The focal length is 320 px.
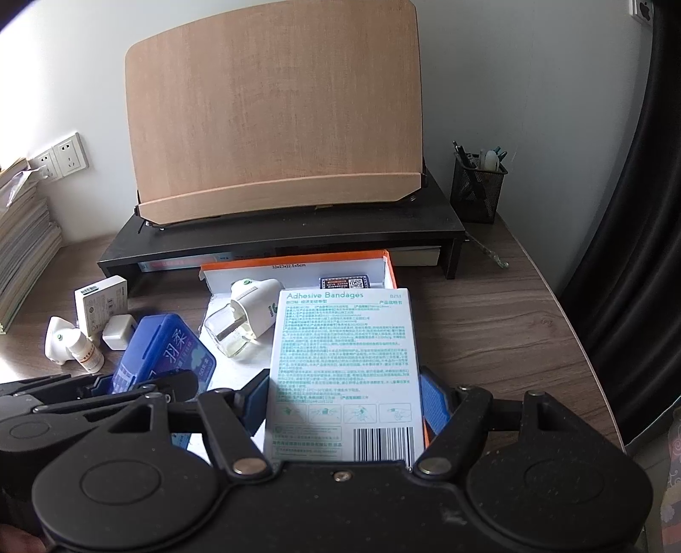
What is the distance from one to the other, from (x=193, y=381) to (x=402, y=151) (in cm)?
33.2

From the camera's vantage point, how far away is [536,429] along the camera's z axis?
0.063 meters

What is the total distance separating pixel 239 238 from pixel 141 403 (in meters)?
0.298

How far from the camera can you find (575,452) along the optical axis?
0.050 m

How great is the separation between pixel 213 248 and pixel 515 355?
1.186 feet

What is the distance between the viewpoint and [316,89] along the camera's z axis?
1.021 feet

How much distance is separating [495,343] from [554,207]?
1.421ft

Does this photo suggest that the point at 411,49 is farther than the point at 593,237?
No

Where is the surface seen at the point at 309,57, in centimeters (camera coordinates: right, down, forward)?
(-3.8, -28.0, 29.0)

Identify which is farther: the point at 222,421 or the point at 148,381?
the point at 148,381

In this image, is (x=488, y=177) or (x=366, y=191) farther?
(x=488, y=177)

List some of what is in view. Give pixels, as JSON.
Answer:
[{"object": "mesh pen holder", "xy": [478, 187]}]

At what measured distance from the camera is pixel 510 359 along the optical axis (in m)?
0.302

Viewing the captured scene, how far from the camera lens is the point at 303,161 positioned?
357mm

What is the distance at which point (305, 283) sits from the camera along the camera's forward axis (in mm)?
382

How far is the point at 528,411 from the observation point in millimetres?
73

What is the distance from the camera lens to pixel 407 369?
12.6 centimetres

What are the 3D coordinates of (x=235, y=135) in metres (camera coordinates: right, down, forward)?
(-0.131, -0.199, 0.336)
